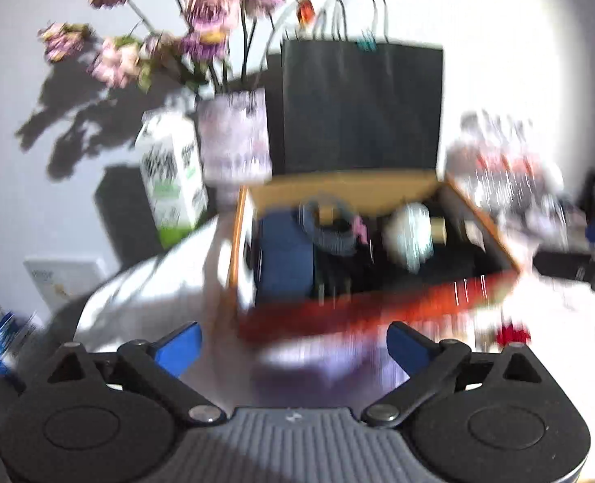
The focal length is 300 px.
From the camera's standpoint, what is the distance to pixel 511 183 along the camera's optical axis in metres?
0.535

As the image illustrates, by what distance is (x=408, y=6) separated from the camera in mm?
399

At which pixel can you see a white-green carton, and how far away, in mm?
(172,176), 428 mm

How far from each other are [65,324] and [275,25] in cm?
125.7

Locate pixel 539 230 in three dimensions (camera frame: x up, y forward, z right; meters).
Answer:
(0.022, 0.391, 0.406)

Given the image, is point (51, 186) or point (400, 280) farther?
point (51, 186)

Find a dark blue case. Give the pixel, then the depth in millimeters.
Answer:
(283,258), 357 millimeters

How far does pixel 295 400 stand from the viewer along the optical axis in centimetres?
25.7

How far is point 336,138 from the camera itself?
453 mm

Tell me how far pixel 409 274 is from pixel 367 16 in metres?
0.446

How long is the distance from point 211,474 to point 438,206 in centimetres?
47.6

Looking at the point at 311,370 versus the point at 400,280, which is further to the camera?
the point at 400,280

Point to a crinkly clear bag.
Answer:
(409, 235)

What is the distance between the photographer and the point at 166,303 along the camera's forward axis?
31.3 centimetres

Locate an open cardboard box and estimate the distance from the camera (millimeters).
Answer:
(338, 184), 439 millimeters

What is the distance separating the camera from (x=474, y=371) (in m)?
0.080

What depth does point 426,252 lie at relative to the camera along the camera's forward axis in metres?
0.351

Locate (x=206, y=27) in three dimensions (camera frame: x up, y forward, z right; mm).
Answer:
(255, 283, -107)

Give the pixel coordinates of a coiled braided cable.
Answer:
(330, 230)

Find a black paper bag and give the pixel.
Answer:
(359,108)

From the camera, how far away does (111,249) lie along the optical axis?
732 mm

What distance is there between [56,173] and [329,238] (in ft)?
2.422

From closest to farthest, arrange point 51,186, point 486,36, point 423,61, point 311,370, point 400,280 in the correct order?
point 311,370
point 400,280
point 423,61
point 486,36
point 51,186
